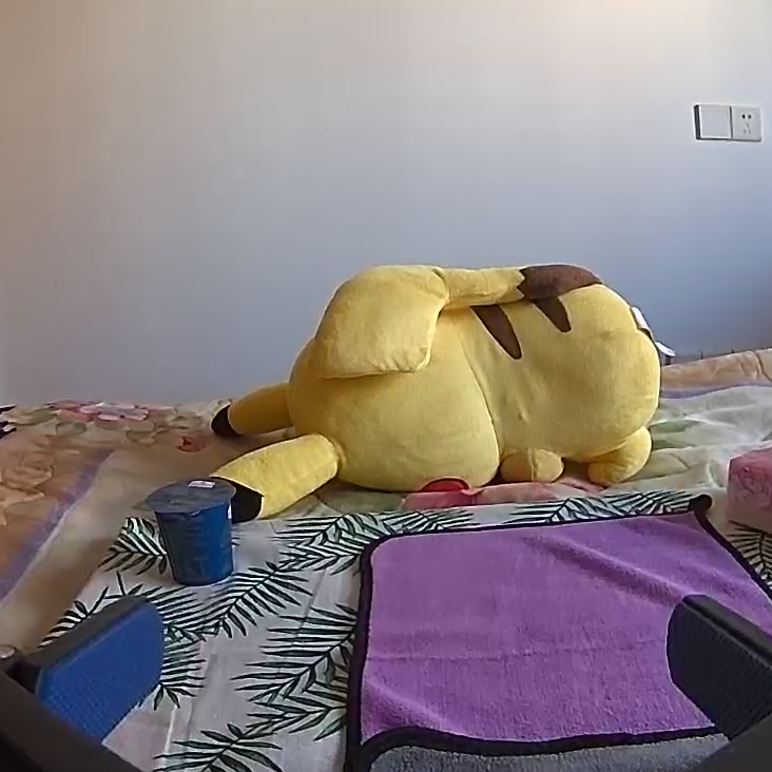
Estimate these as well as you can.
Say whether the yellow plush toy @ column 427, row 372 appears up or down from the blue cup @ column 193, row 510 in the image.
Up
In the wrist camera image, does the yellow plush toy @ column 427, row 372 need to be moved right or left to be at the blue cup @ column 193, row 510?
Left
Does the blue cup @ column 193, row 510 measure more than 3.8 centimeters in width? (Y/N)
Y
